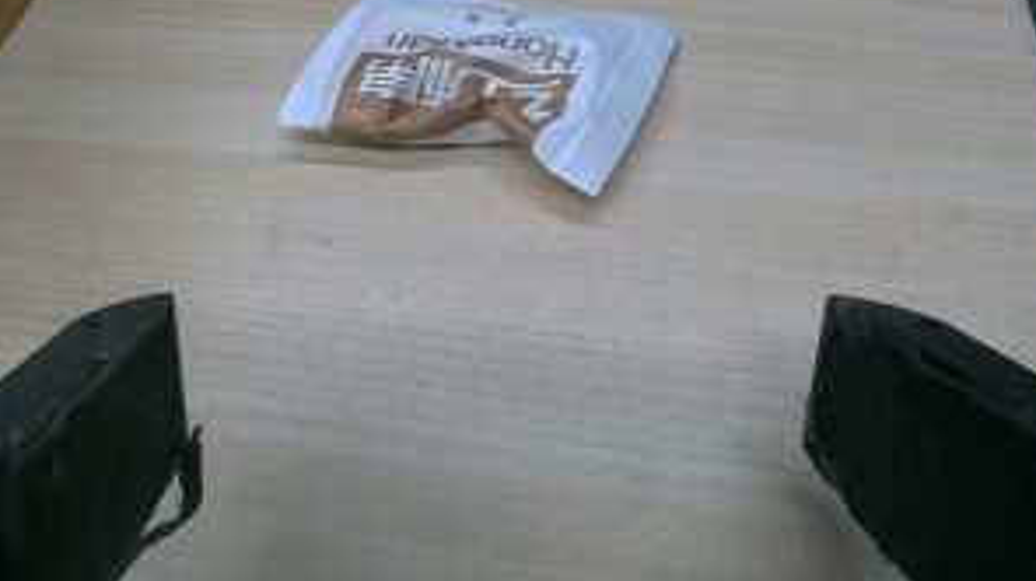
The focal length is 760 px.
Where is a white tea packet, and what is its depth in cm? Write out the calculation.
Position in the image: (449, 64)
Endpoints: (325, 42), (643, 111)
Size in pixels = sqrt((643 - 325)^2 + (111 - 42)^2) = 325 px
Real size: about 6.7 cm
Distance = focal length * real size / size in pixels = 760 * 6.7 / 325 = 15.7 cm
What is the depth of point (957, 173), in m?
0.130
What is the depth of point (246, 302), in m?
0.134
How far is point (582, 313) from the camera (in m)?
0.125
